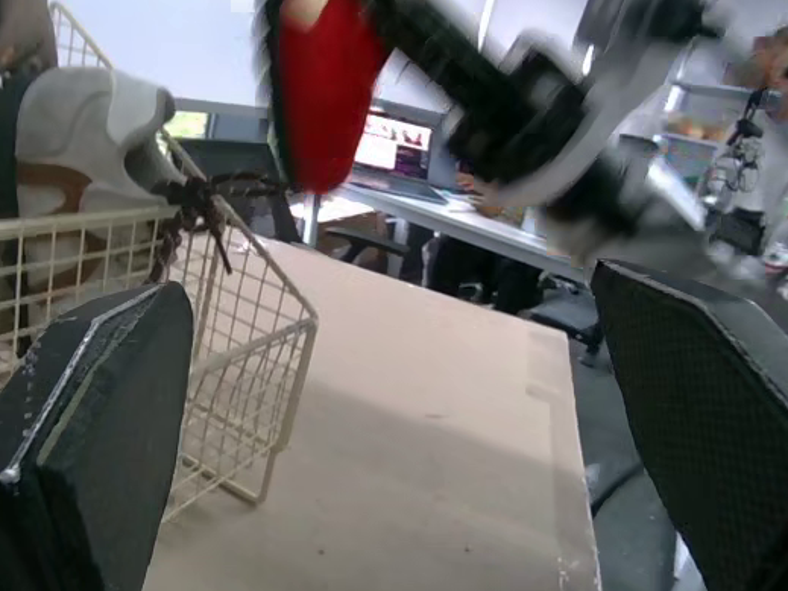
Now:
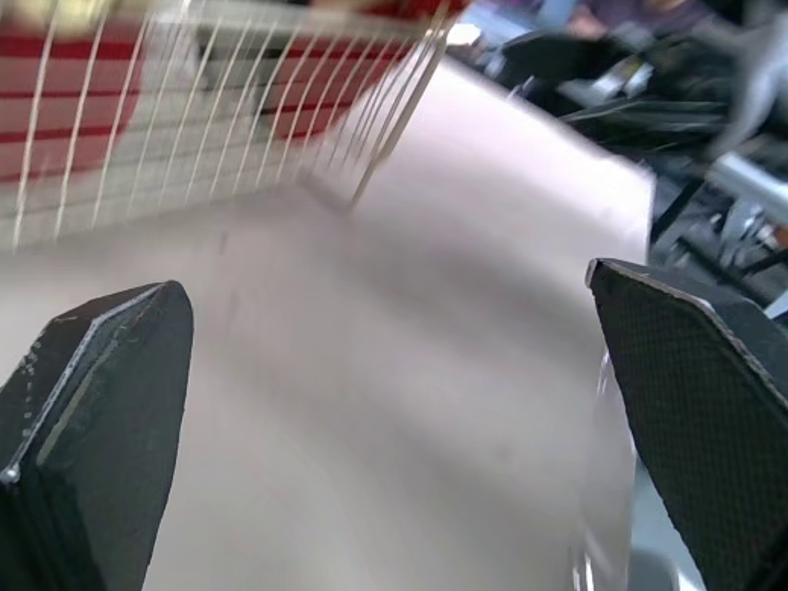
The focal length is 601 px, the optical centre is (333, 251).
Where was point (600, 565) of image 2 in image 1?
out of view
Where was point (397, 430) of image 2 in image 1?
out of view
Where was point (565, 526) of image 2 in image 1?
out of view
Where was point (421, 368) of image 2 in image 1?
out of view
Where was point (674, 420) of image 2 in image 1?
on the gripper
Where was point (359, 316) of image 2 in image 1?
out of view
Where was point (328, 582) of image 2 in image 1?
out of view
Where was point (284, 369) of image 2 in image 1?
out of view
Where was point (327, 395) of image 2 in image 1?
out of view
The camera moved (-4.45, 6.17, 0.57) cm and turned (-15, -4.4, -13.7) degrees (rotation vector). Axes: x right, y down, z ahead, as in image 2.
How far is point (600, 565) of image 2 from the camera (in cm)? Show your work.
Same point in image 1: out of view, so can't triangulate
Depth ~ 19.9 cm
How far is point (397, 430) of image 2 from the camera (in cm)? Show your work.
Same point in image 1: out of view, so can't triangulate
Depth ~ 21.5 cm
